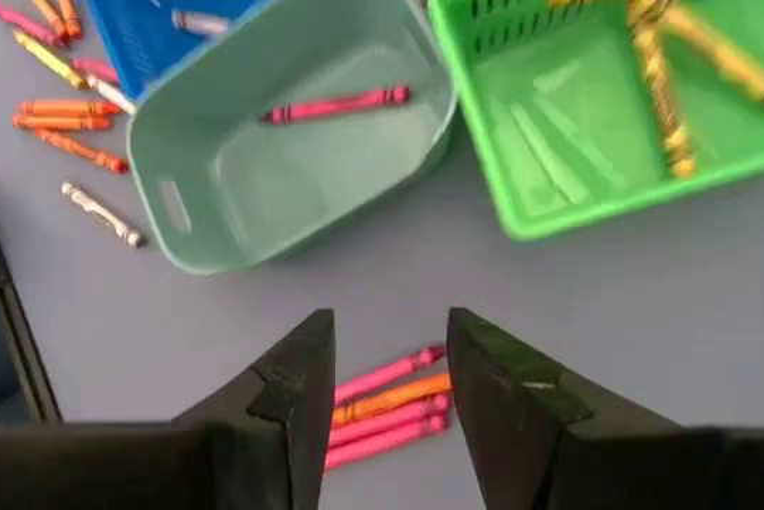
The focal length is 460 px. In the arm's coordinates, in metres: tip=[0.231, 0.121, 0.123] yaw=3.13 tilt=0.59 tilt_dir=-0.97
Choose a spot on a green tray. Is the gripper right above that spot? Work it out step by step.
Green tray: pixel (558, 114)
Going straight down, the gripper lands at: (463, 318)
Gap right in the picture ≈ 0.048 m
Gap up in the picture ≈ 0.100 m
Picture right, in the arm's axes = (cos(yaw), sin(yaw)) = (cos(3.13), sin(3.13)) = (-1.000, 0.012)
Picture up, in the arm's axes = (-sin(yaw), cos(yaw)) = (-0.012, -1.000)
Move = gap right · picture right + gap up · picture up = 0.048 · (-1.000, 0.012) + 0.100 · (-0.012, -1.000) = (-0.049, -0.099) m
Target = tip + move = (0.231, 0.121) + (-0.049, -0.099) = (0.182, 0.022) m
Length of the move = √((-0.049)² + (-0.099)²) = 0.110 m
Lined up (within 0.02 m)? 0.110 ≥ 0.02, so no
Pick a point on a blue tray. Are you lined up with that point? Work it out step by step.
Blue tray: pixel (146, 44)
Going straight down, the gripper lands at: (463, 318)
Gap right in the picture ≈ -0.176 m
Gap up in the picture ≈ 0.160 m
Picture right, in the arm's axes = (cos(yaw), sin(yaw)) = (cos(3.13), sin(3.13)) = (-1.000, 0.012)
Picture up, in the arm's axes = (-sin(yaw), cos(yaw)) = (-0.012, -1.000)
Move = gap right · picture right + gap up · picture up = -0.176 · (-1.000, 0.012) + 0.160 · (-0.012, -1.000) = (0.174, -0.162) m
Target = tip + move = (0.231, 0.121) + (0.174, -0.162) = (0.405, -0.041) m
Length of the move = √(0.174² + (-0.162)²) = 0.238 m
Lined up (within 0.02 m)? 0.238 ≥ 0.02, so no
